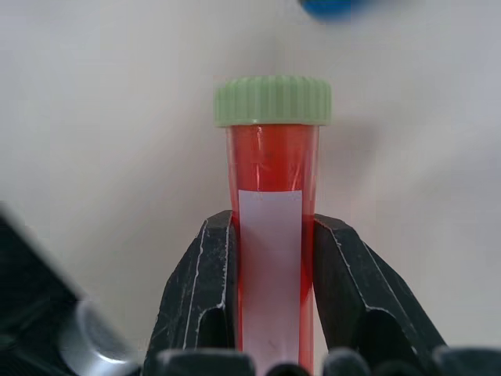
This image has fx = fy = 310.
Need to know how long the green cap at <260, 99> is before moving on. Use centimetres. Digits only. 3.1
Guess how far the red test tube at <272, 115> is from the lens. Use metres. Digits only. 0.076
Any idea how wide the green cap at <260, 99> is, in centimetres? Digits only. 1.2
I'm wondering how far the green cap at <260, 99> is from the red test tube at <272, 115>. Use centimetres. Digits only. 0.5
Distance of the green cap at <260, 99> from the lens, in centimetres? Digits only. 7.5
